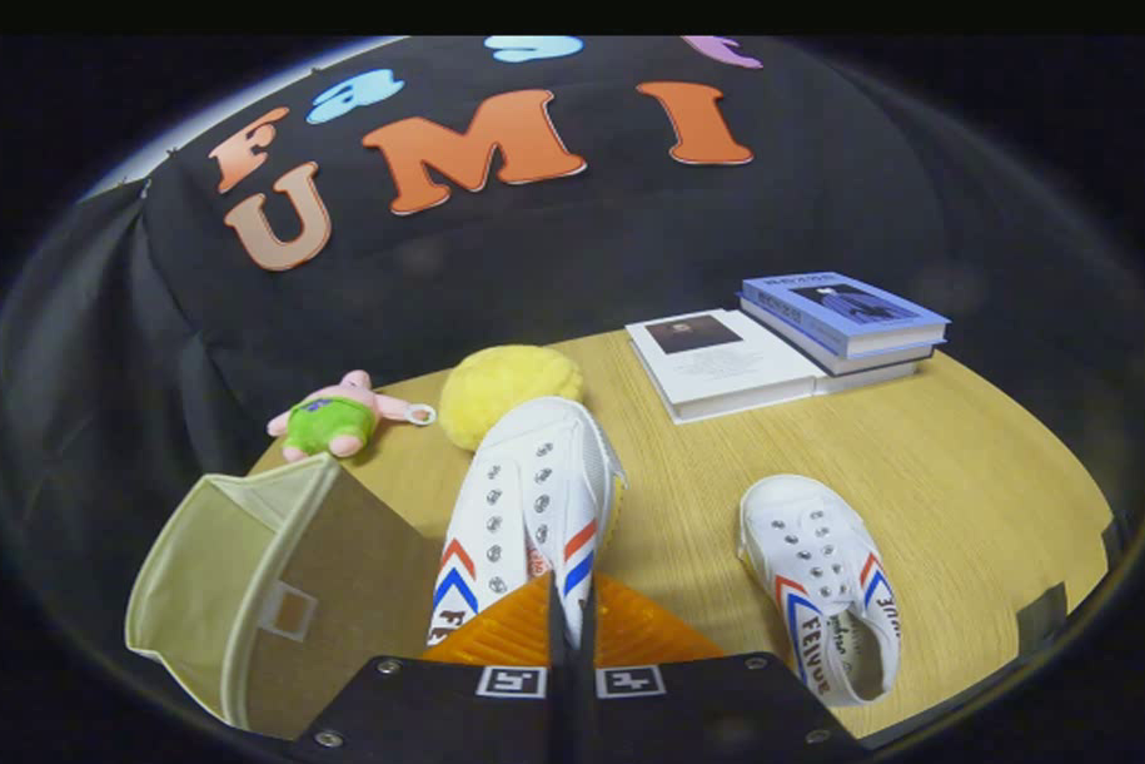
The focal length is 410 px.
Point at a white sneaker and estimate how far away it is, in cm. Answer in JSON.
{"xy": [805, 546], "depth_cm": 22.1}
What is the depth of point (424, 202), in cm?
60.6
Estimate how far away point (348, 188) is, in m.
0.562
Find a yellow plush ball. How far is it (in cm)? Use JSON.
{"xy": [509, 373], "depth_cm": 40.1}
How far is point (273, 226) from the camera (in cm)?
57.1
